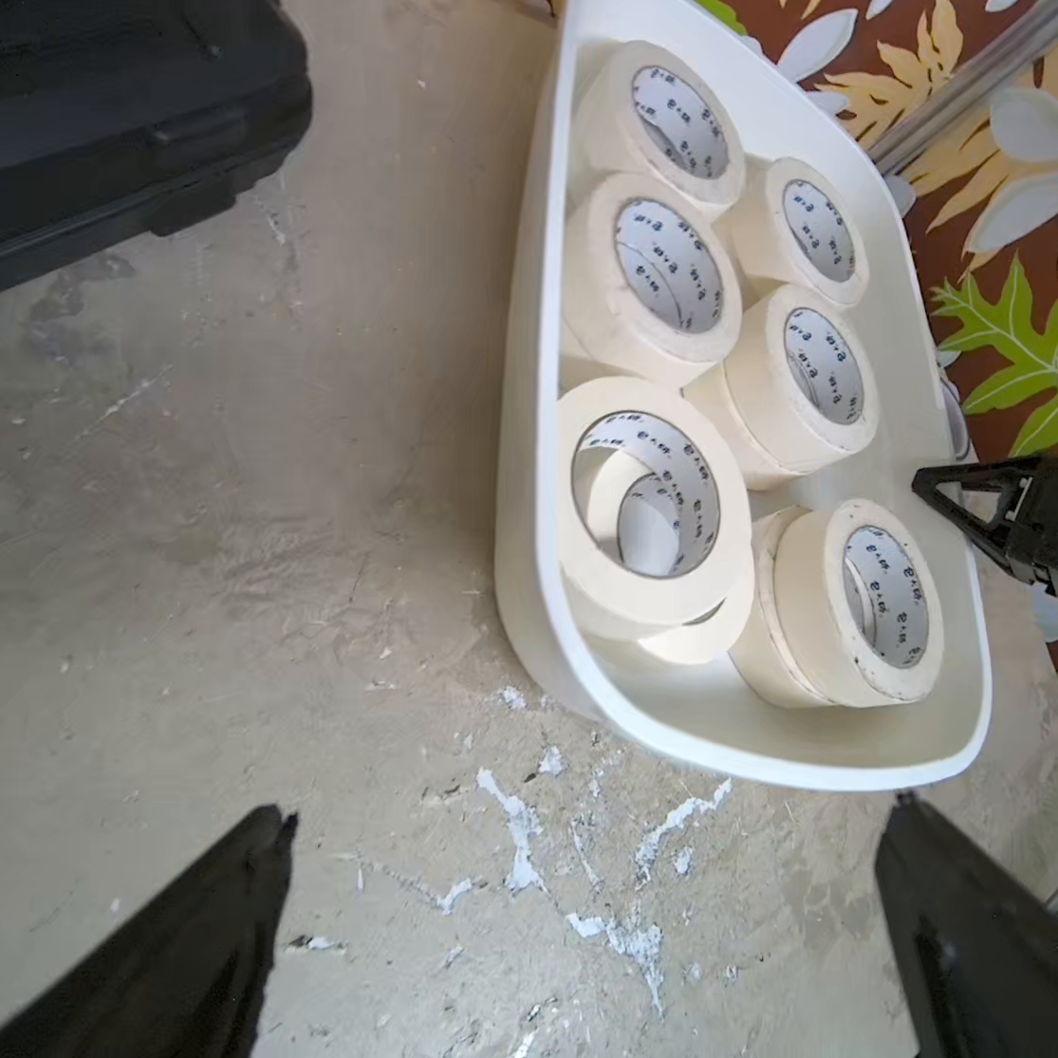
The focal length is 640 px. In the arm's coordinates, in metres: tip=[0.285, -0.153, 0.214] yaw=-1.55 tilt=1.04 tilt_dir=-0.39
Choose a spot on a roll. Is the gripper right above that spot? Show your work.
Roll: pixel (640, 141)
Spot straight below the gripper: (308, 820)
Error right in the picture ≈ 0.106 m
Error up in the picture ≈ 0.337 m
Picture right, in the arm's axes = (cos(yaw), sin(yaw)) = (cos(-1.55), sin(-1.55)) = (0.021, -1.000)
Picture up, in the arm's axes = (-sin(yaw), cos(yaw)) = (1.000, 0.021)
Move = error right × picture right + error up × picture up = 0.106 × (0.021, -1.000) + 0.337 × (1.000, 0.021) = (0.339, -0.099) m
New position = tip + move = (0.285, -0.153) + (0.339, -0.099) = (0.624, -0.252) m
Length of the move = √(0.339² + (-0.099)²) = 0.353 m
Lined up (within 0.02 m)? 0.353 ≥ 0.02, so no
